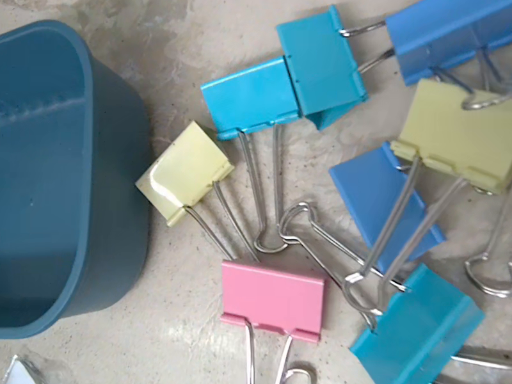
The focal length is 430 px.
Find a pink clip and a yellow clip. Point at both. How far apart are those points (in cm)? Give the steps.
Pink clip: at (274, 300), depth ≈ 21.2 cm
Yellow clip: at (193, 164), depth ≈ 24.7 cm
Gap in the image plane ≈ 7.9 cm
Depth gap = 24.7 − 21.2 = 3.5 cm
Distance = √(gap in the image plane² + depth gap²) = √(7.9² + 3.5²) = 8.6 cm
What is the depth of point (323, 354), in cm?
21.8
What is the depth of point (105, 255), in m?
0.23
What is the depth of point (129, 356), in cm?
26.7
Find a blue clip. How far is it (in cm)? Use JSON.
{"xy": [466, 18], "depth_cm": 18.1}
